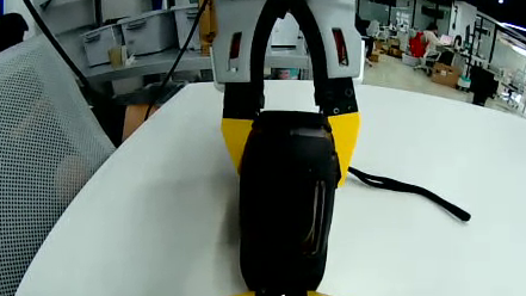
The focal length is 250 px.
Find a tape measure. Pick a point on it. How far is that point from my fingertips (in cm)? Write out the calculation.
Where the fingertips would meet: pixel (292, 290), depth ≈ 12.5 cm
Tape measure: pixel (280, 195), depth ≈ 10.6 cm
Forward = object depth - fingertip depth = 10.6 - 12.5 = -1.9 cm
Right of the fingertips ≈ -0.6 cm
Down from the fingertips ≈ -5.3 cm
Distance = sqrt(forward^2 + right^2 + down^2) = sqrt((-1.9)^2 + (-0.6)^2 + (-5.3)^2) = 5.7 cm
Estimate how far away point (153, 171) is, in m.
0.226
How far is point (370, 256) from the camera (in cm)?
15.6
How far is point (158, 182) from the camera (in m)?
0.213
